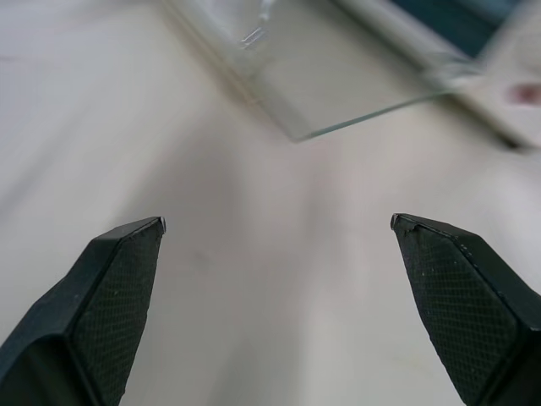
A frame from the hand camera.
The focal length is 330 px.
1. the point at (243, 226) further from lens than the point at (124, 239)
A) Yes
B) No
A
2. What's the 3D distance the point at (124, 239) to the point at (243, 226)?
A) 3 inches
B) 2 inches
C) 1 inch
A
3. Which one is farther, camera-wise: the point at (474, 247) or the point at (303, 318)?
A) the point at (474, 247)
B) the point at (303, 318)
B
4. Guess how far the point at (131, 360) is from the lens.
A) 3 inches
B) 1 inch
A
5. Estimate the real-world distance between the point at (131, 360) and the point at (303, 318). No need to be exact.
3 inches.
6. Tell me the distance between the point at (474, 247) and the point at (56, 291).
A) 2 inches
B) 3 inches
B
